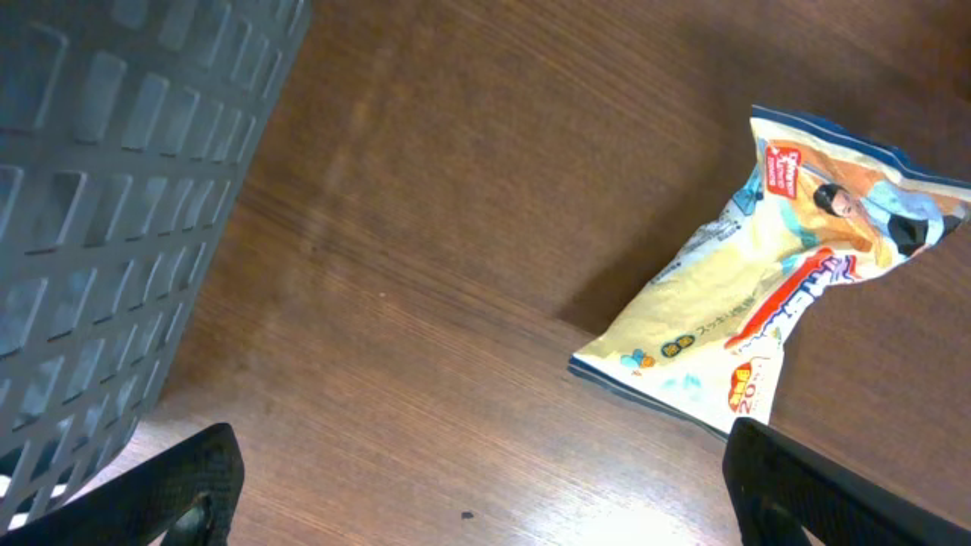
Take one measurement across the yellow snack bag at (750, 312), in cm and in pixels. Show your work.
True span ≈ 17.4 cm
Edges: (678, 412), (873, 145)
Span in pixels = √((873 - 678)² + (412 - 145)²) = 331 px
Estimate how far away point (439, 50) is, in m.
0.300
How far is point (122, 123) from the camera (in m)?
0.156
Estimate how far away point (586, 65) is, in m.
0.303
